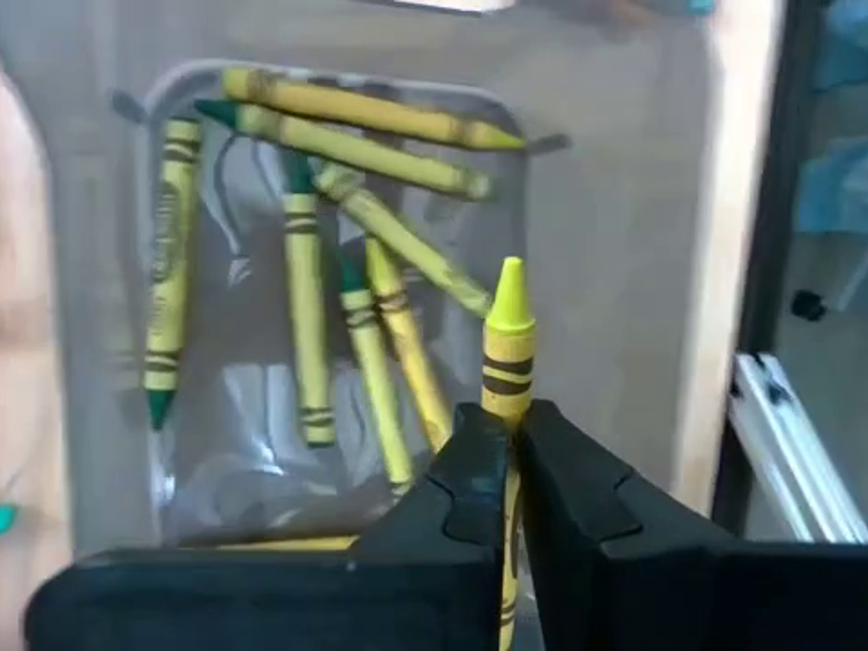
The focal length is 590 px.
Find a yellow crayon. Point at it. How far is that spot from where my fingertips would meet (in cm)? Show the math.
Where the fingertips would meet: pixel (510, 433), depth ~ 11.0 cm
Yellow crayon: pixel (333, 105), depth ~ 17.7 cm
Ahead = object depth - fingertip depth = 17.7 - 11.0 = 6.7 cm
Right of the fingertips ~ -4.7 cm
Down from the fingertips ~ -8.7 cm
Distance = sqrt(ahead**2 + right**2 + down**2) = sqrt(6.7**2 + (-4.7)**2 + (-8.7)**2) = 11.9 cm
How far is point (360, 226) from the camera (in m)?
0.19
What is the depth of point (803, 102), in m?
0.23
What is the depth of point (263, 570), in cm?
3.5
